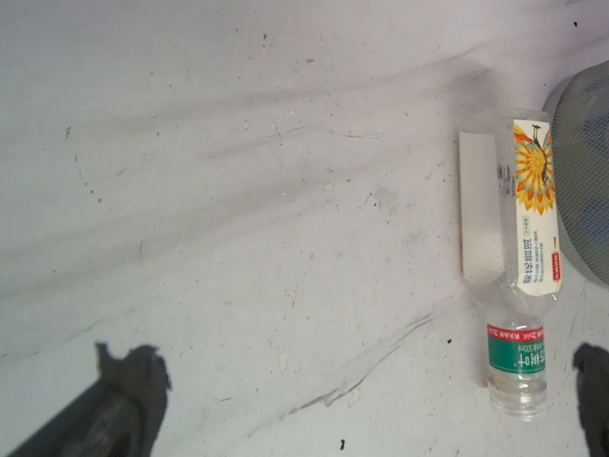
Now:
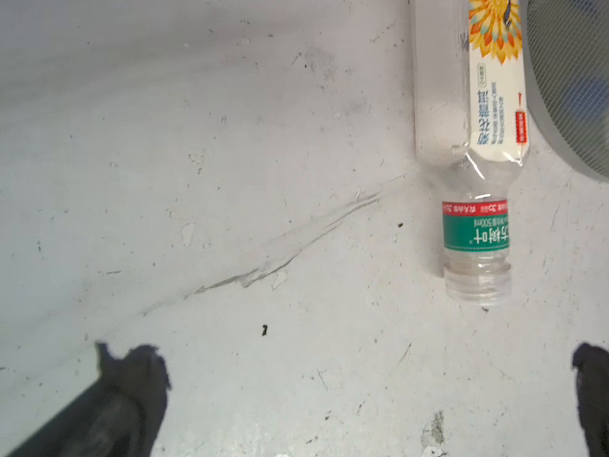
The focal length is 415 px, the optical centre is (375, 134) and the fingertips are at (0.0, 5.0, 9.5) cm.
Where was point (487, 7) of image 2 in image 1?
[530, 168]
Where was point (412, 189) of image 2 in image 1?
[458, 308]
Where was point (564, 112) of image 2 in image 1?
[580, 233]
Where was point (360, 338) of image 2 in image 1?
[417, 448]
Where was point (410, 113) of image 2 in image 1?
[457, 240]
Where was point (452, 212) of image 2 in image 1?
[497, 336]
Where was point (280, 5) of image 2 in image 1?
[355, 153]
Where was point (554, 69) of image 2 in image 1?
[573, 197]
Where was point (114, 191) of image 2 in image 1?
[228, 327]
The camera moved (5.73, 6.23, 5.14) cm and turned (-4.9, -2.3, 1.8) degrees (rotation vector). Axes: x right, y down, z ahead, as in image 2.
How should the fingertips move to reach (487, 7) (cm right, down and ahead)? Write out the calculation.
Match in image 1: (530, 168)
Lens distortion: small, but non-square pixels can throw off triangulation
Depth ≈ 23.9 cm
Right of the camera ≈ 6.5 cm
Down from the camera ≈ -6.9 cm
Offset = (right, down, depth) - fingertips = (6.5, -6.9, 23.9) - (0.0, 5.0, 9.5) = (6.5, -11.9, 14.4) cm
Is that point where the fingertips would close? no
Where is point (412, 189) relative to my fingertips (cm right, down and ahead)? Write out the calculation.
Match in image 1: (458, 308)
Lens distortion: small, but non-square pixels can throw off triangulation
Depth ≈ 28.0 cm
Right of the camera ≈ 2.5 cm
Down from the camera ≈ 3.5 cm
Offset = (right, down, depth) - fingertips = (2.5, 3.5, 28.0) - (0.0, 5.0, 9.5) = (2.5, -1.5, 18.5) cm
Is that point where the fingertips would close? no
